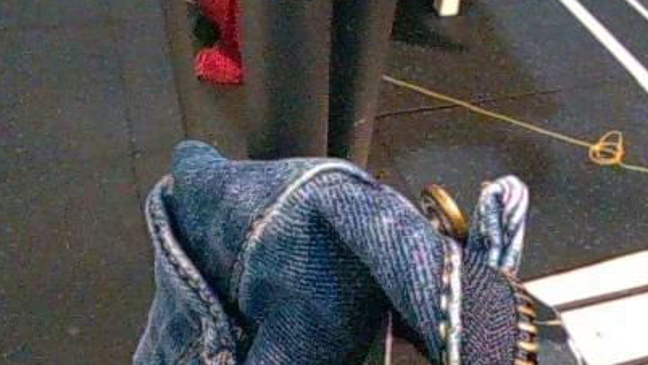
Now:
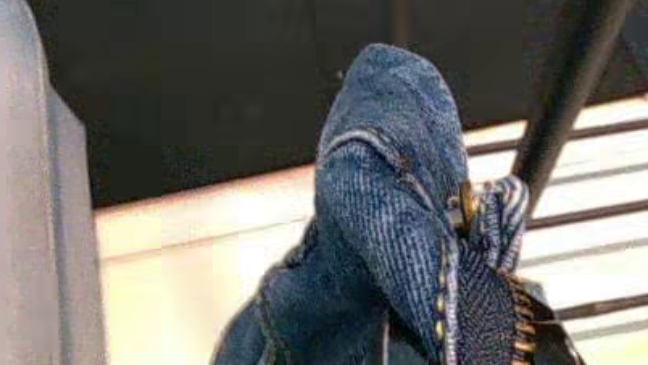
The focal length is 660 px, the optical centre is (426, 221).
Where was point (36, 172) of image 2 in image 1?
out of view
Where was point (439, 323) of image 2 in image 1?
moved
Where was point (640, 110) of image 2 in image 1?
hidden
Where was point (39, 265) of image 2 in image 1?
out of view
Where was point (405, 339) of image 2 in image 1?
on the gripper
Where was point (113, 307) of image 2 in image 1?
out of view
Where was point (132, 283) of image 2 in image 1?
out of view
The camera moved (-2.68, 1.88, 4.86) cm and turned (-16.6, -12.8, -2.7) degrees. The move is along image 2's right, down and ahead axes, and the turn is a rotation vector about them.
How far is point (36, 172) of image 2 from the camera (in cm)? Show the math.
Same point in image 1: out of view, so can't triangulate
Estimated depth ≈ 55.2 cm
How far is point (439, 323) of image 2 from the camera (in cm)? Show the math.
Same point in image 1: it moved, so can't triangulate
Estimated depth ≈ 7.9 cm
